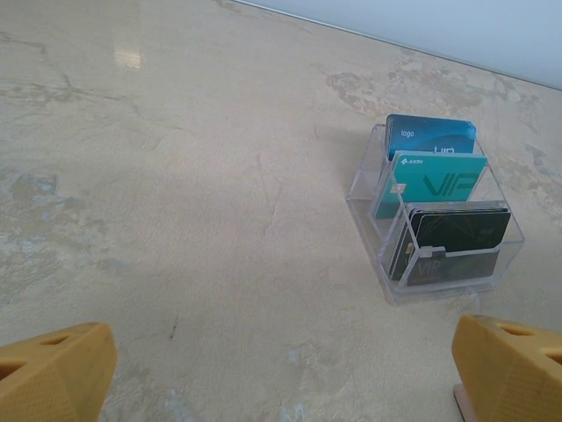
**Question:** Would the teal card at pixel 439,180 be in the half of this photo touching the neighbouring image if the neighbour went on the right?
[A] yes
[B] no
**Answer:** A

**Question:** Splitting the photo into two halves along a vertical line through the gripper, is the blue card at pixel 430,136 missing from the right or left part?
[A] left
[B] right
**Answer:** A

